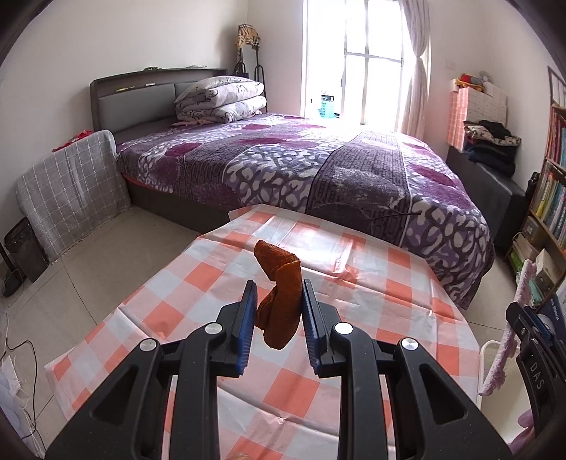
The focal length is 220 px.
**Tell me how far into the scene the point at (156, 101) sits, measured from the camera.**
1290 mm.

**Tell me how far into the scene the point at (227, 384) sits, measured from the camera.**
222 mm.

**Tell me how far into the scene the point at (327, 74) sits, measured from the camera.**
2052 mm.

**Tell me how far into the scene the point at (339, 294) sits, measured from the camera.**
339 mm.

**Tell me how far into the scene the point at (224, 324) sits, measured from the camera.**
81 mm.

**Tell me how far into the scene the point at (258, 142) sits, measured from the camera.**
826 mm.

